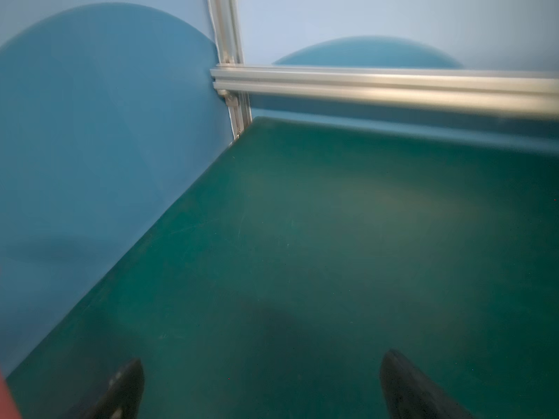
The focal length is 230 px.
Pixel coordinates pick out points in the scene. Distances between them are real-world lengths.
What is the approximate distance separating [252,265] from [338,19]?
1.102ft

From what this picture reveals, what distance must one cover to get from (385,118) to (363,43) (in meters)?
0.10

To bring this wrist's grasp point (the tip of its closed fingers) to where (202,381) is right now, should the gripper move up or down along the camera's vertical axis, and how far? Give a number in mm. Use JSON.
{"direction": "down", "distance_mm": 71}

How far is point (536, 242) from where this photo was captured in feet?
0.82

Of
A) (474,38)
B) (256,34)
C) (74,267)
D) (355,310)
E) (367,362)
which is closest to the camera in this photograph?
(367,362)

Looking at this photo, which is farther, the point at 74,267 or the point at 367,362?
the point at 74,267

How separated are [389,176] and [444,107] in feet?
0.31

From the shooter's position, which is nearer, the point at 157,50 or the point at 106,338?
the point at 106,338

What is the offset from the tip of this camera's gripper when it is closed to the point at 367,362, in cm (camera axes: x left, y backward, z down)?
(-7.6, -9.1, 5.5)

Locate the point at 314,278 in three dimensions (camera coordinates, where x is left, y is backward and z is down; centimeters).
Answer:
(-3.3, -22.9, 6.3)

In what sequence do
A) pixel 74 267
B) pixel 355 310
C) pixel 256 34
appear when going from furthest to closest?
pixel 256 34 → pixel 74 267 → pixel 355 310

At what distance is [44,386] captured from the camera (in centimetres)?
17.2

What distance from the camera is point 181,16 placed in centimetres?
33.7

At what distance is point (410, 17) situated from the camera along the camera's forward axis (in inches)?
12.39

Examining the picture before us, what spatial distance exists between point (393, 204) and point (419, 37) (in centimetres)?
20.6

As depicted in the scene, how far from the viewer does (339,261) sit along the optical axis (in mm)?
241

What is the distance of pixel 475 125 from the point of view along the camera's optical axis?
336 mm

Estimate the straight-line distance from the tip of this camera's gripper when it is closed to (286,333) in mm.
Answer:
115

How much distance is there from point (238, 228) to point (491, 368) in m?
0.24

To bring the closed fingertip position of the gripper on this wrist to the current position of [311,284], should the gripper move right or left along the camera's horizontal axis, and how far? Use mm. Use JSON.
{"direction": "right", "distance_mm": 38}

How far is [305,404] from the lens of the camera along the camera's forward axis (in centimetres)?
16.5

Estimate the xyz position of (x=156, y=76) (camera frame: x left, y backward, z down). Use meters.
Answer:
(0.169, -0.315, -0.170)

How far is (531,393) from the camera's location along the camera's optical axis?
169 millimetres

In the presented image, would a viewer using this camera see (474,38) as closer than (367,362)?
No

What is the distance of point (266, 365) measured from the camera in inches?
7.12

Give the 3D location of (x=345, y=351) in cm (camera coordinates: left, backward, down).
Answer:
(-5.1, -18.7, 10.6)

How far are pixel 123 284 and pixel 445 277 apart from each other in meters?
0.32
